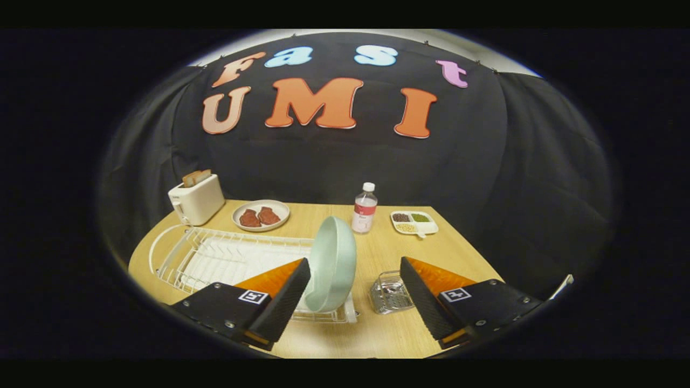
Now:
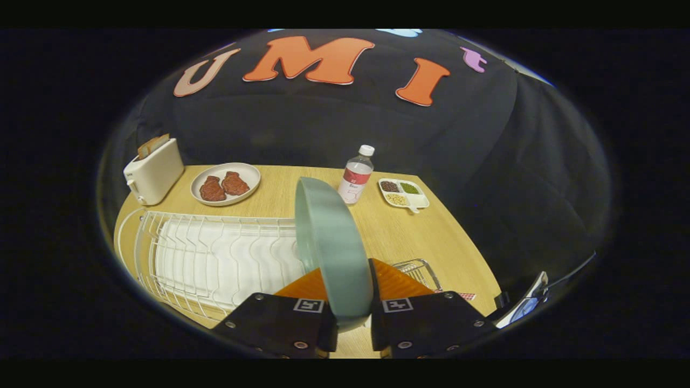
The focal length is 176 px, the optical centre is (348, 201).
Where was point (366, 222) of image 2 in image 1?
[375, 246]
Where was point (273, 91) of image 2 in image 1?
[293, 137]
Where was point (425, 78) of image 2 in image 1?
[416, 109]
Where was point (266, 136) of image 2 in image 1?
[293, 179]
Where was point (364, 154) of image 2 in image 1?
[367, 190]
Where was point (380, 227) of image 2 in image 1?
[388, 250]
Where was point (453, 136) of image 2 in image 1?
[458, 162]
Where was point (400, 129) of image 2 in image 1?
[406, 164]
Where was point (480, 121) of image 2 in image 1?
[481, 141]
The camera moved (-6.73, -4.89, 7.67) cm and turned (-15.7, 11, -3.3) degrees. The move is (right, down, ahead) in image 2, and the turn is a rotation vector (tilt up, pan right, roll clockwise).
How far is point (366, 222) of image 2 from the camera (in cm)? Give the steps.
In image 1: (375, 246)
Lens distortion: too large to triangulate
Estimated depth ≈ 42.7 cm
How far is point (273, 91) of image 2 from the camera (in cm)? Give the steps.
In image 1: (293, 137)
Lens distortion: too large to triangulate
Estimated depth ≈ 43.0 cm
